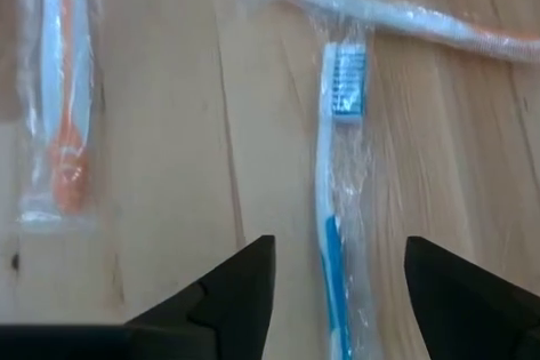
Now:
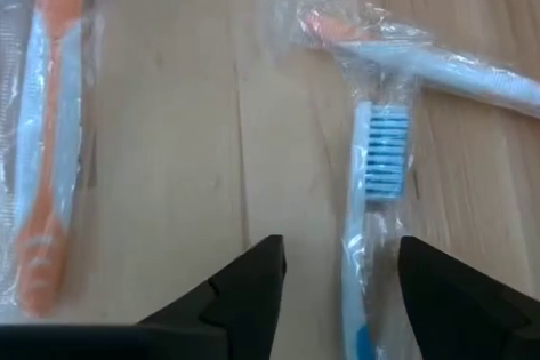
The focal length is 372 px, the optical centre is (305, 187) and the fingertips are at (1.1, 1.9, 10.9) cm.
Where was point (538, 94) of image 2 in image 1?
[461, 33]
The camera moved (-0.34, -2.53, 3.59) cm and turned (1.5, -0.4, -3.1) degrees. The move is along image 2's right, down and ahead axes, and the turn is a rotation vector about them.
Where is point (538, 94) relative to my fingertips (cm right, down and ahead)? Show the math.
In image 1: (461, 33)
Lens distortion: small
With the camera's turn undone = (461, 33) rotated by (-1.5, 0.4, 3.1) degrees = (470, 52)
Disparity in x = 470 - 538 = -68 px
Pixels from centre = 470 - 305 = 165 px
Depth = (focal length · move right - pixels from centre · move ahead) / disparity = (372 · (-0.34) - 165 · 3.59) / (-68) = (-126.48 - 592.35) / (-68) = -718.83 / (-68) = 10.6 cm
Right of the camera = (x - centre x) · depth / focal length = (538 - 305) · 10.6 / 372 = 6.6 cm
Down from the camera = (y - centre y) · depth / focal length = (94 - 187) · 10.6 / 372 = -2.6 cm
From the fingertips = (right, down, depth) - fingertips = (6.6, -2.6, 10.6) - (1.1, 1.9, 10.9) = (5.5, -4.5, -0.3) cm
Would closing now pinch that exact spot? no
